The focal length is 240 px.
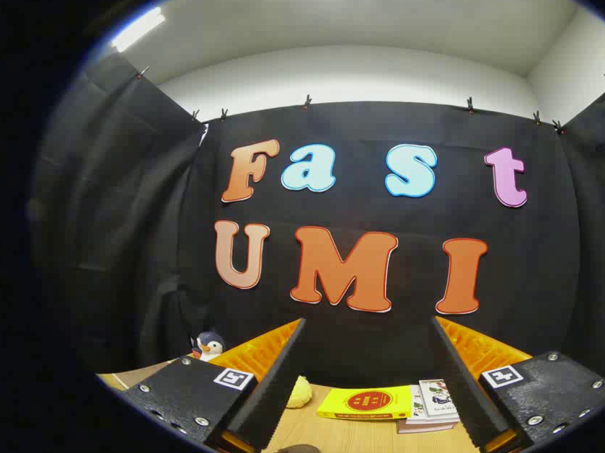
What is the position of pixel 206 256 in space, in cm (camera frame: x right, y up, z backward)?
(-46.9, -16.0, -106.7)

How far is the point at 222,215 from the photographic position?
1.073 meters

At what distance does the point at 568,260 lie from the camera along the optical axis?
1.450ft

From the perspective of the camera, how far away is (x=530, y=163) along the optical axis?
574mm

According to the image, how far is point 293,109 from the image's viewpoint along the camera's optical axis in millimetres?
1086

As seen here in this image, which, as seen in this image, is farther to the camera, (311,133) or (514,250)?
(311,133)

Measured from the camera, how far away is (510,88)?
1.067 meters

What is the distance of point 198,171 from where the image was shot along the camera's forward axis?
48.52 inches

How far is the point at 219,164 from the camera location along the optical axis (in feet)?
3.860

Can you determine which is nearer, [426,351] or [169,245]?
[426,351]

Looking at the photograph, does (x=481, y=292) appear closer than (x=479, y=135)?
Yes

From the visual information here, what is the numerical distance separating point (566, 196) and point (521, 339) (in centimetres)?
69.4

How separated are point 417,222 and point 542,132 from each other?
0.824 metres

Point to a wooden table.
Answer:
(365, 442)

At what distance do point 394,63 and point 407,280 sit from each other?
6.218 feet

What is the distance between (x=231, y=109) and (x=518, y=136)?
1.933m

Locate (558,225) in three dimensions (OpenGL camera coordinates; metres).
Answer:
(0.924, 0.001, -0.486)

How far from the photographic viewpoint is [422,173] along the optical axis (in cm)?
74.8
